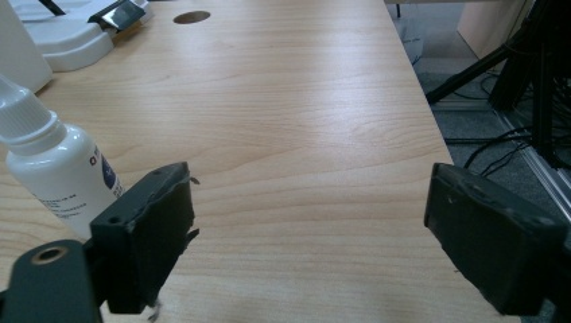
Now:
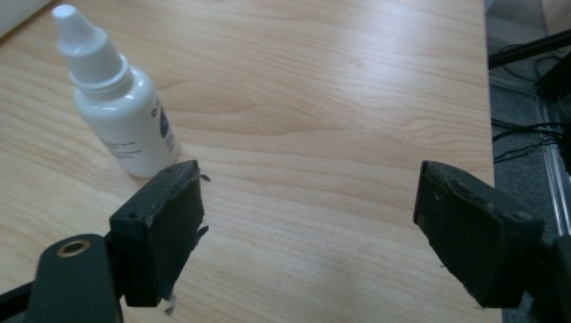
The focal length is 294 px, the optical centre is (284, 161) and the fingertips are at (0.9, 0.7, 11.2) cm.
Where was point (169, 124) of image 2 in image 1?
[116, 176]
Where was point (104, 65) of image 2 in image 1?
[29, 116]
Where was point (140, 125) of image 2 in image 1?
[79, 175]
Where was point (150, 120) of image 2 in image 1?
[89, 169]
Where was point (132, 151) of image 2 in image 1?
[76, 206]
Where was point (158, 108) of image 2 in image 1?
[97, 157]
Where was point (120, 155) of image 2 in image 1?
[65, 214]
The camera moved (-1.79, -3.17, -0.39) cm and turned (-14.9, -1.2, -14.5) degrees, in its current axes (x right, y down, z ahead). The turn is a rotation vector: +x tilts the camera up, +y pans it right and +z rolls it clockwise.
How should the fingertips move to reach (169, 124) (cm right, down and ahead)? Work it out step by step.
In image 1: (116, 176)
Lens distortion: small
Without the rotation = (116, 176) rotated by (14.9, 1.2, 14.5) degrees = (129, 56)
Parallax in y = 56 - 124 = -68 px
Pixels from centre = 56 - 161 = -105 px
Depth = (focal length × move down - pixels from centre × move ahead) / parallax = (294 × (-3.17) - (-105) × (-0.39)) / (-68) = (-931.98 - 40.95) / (-68) = -972.93 / (-68) = 14.3 cm
Right of the camera = (x - centre x) × depth / focal length = (169 - 284) × 14.3 / 294 = -5.6 cm
Down from the camera = (y - centre y) × depth / focal length = (124 - 161) × 14.3 / 294 = -1.8 cm
Offset = (right, down, depth) - fingertips = (-5.6, -1.8, 14.3) - (0.9, 0.7, 11.2) = (-6.5, -2.5, 3.1) cm
Is that point where the fingertips would close? no
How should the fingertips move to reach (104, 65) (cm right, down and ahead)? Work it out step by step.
In image 1: (29, 116)
Lens distortion: small
Without the rotation = (29, 116) rotated by (14.9, 1.2, 14.5) degrees = (44, -35)
Parallax in y = -35 - 65 = -100 px
Pixels from centre = -35 - 161 = -196 px
Depth = (focal length × move down - pixels from centre × move ahead) / parallax = (294 × (-3.17) - (-196) × (-0.39)) / (-100) = (-931.98 - 76.44) / (-100) = -1008.42 / (-100) = 10.1 cm
Right of the camera = (x - centre x) × depth / focal length = (104 - 284) × 10.1 / 294 = -6.2 cm
Down from the camera = (y - centre y) × depth / focal length = (65 - 161) × 10.1 / 294 = -3.3 cm
Offset = (right, down, depth) - fingertips = (-6.2, -3.3, 10.1) - (0.9, 0.7, 11.2) = (-7.1, -4.0, -1.1) cm
Is that point where the fingertips would close? no
